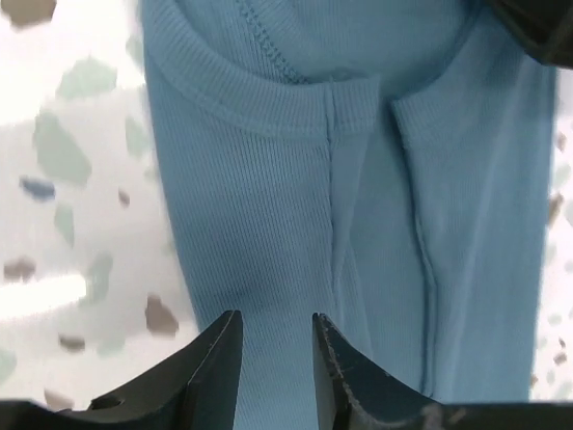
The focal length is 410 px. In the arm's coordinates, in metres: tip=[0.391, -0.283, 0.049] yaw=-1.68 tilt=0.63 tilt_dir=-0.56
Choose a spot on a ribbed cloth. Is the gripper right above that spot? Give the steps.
Ribbed cloth: at (346, 184)
Where the gripper would land: (253, 283)
Gap right in the picture ≈ 0.045 m
Gap up in the picture ≈ 0.043 m
Picture right, in the arm's axes = (cos(yaw), sin(yaw)) = (cos(-1.68), sin(-1.68)) = (-0.109, -0.994)
Picture up, in the arm's axes = (-sin(yaw), cos(yaw)) = (0.994, -0.109)
Move = gap right · picture right + gap up · picture up = 0.045 · (-0.109, -0.994) + 0.043 · (0.994, -0.109) = (0.038, -0.049) m
Target = tip + move = (0.391, -0.283) + (0.038, -0.049) = (0.429, -0.332) m
Length of the move = √(0.038² + (-0.049)²) = 0.062 m
Lined up (within 0.02 m)? 0.062 ≥ 0.02, so no
